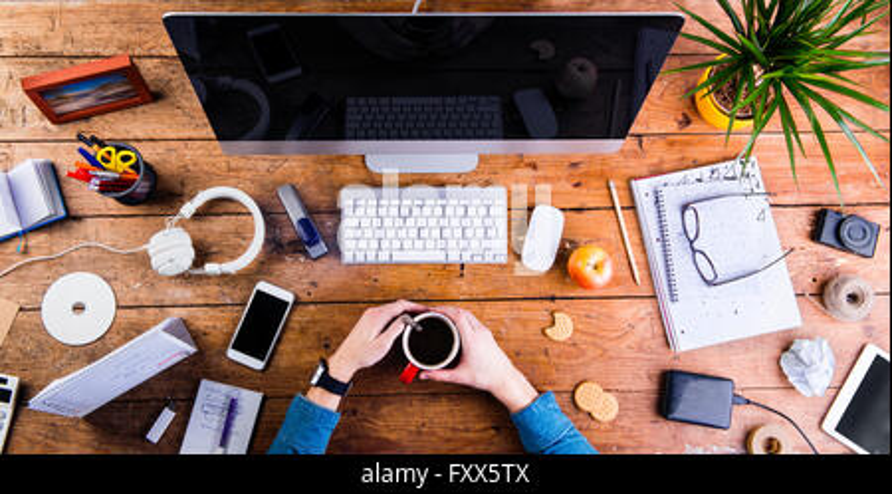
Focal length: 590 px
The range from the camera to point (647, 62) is 800mm.
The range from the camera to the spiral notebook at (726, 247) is 993mm.
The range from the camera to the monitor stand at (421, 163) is 988mm.
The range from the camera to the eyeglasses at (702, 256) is 987mm.
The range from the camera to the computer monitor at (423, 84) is 815mm.
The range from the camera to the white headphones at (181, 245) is 934mm.
